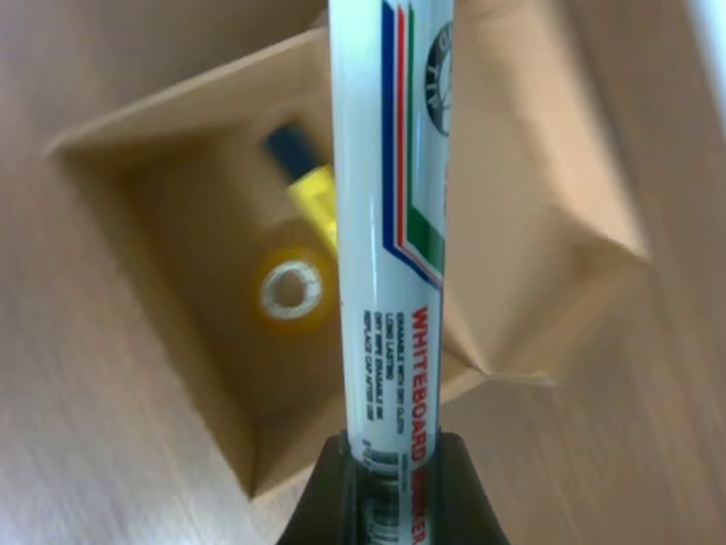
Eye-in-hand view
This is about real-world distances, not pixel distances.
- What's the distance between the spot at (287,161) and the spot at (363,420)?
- roughly 283 mm
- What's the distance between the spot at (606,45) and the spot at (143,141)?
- roughly 324 mm
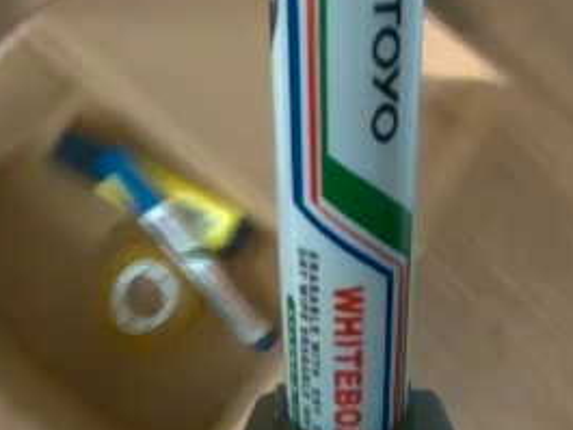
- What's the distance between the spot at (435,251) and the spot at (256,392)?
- roughly 133 mm
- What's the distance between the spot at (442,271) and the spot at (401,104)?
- roughly 371 mm
